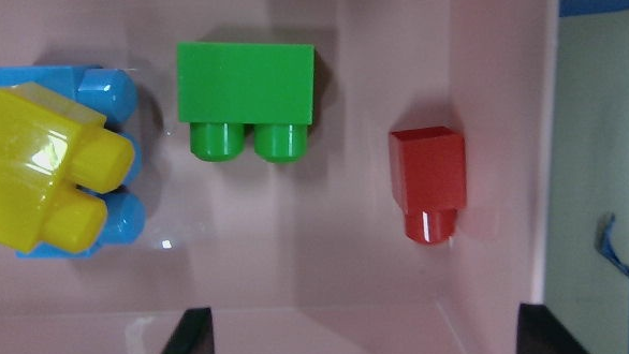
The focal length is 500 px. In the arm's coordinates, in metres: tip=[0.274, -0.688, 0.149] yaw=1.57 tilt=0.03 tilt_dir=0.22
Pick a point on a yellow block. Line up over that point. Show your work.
Yellow block: pixel (47, 145)
Spot straight below the gripper: (345, 208)
Error right in the picture: about -0.133 m
Error up in the picture: about 0.050 m
Picture right, in the arm's axes = (cos(yaw), sin(yaw)) = (cos(1.57), sin(1.57)) = (0.001, 1.000)
Picture up, in the arm's axes = (-sin(yaw), cos(yaw)) = (-1.000, 0.001)
Move = error right * picture right + error up * picture up = -0.133 * (0.001, 1.000) + 0.050 * (-1.000, 0.001) = (-0.050, -0.133) m
Target = tip + move = (0.274, -0.688) + (-0.050, -0.133) = (0.224, -0.821) m
Distance to move = sqrt((-0.050)^2 + (-0.133)^2) = 0.142 m
Lined up before the move (within 0.02 m)? 0.142 >= 0.02, so no
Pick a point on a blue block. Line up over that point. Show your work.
Blue block: pixel (106, 91)
Spot straight below the gripper: (345, 208)
Error right in the picture: about -0.118 m
Error up in the picture: about 0.073 m
Picture right, in the arm's axes = (cos(yaw), sin(yaw)) = (cos(1.57), sin(1.57)) = (0.001, 1.000)
Picture up, in the arm's axes = (-sin(yaw), cos(yaw)) = (-1.000, 0.001)
Move = error right * picture right + error up * picture up = -0.118 * (0.001, 1.000) + 0.073 * (-1.000, 0.001) = (-0.073, -0.118) m
Target = tip + move = (0.274, -0.688) + (-0.073, -0.118) = (0.201, -0.806) m
Distance to move = sqrt((-0.073)^2 + (-0.118)^2) = 0.139 m
Lined up before the move (within 0.02 m)? 0.139 >= 0.02, so no
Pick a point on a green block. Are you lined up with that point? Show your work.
Green block: pixel (233, 86)
Spot straight below the gripper: (345, 208)
Error right in the picture: about -0.055 m
Error up in the picture: about 0.074 m
Picture right, in the arm's axes = (cos(yaw), sin(yaw)) = (cos(1.57), sin(1.57)) = (0.001, 1.000)
Picture up, in the arm's axes = (-sin(yaw), cos(yaw)) = (-1.000, 0.001)
Move = error right * picture right + error up * picture up = -0.055 * (0.001, 1.000) + 0.074 * (-1.000, 0.001) = (-0.074, -0.055) m
Target = tip + move = (0.274, -0.688) + (-0.074, -0.055) = (0.200, -0.743) m
Distance to move = sqrt((-0.074)^2 + (-0.055)^2) = 0.092 m
Lined up (within 0.02 m)? 0.092 >= 0.02, so no
